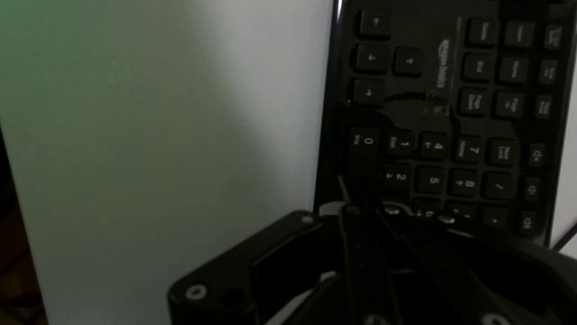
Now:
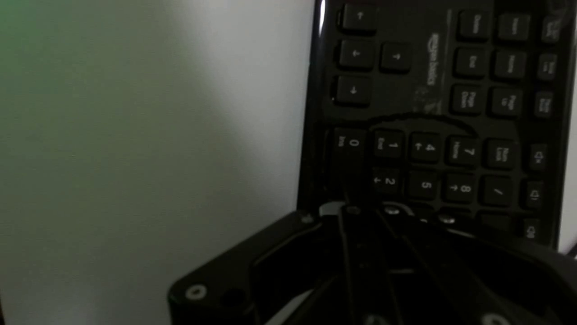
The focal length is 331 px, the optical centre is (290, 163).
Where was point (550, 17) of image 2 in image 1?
[552, 26]
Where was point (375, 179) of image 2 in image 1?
[387, 175]
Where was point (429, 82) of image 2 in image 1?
[439, 85]
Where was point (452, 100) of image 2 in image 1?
[460, 102]
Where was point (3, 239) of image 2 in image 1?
[40, 229]
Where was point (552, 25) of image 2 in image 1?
[554, 33]
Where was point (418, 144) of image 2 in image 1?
[427, 143]
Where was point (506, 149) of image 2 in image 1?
[507, 147]
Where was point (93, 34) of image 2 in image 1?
[121, 36]
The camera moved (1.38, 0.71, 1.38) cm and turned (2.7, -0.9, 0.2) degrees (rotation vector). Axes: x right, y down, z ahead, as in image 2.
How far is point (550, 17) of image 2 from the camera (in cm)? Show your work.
Match in image 1: (552, 26)
Lens distortion: small
Corrected for the turn = (552, 26) rotated by (-2.7, 0.9, -0.2) degrees = (555, 41)
Shift in y = 41 - 17 = 24 px
Pixels from centre = 41 - 163 = -122 px
Depth = (focal length × move down - pixels from centre × move ahead) / shift = (331 × 0.71 - (-122) × 1.38) / 24 = (235.01 - (-168.36)) / 24 = 403.37 / 24 = 16.8 cm
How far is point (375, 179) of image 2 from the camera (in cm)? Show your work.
Match in image 1: (387, 175)
Lens distortion: small
Corrected for the turn = (387, 175) rotated by (-2.7, 0.9, -0.2) degrees = (393, 190)
Shift in x = 393 - 375 = 18 px
Pixels from centre = 393 - 290 = 103 px
Depth = (focal length × move right - pixels from centre × move ahead) / shift = (331 × 1.38 - 103 × 1.38) / 18 = (456.78 - 142.14) / 18 = 314.64 / 18 = 17.5 cm
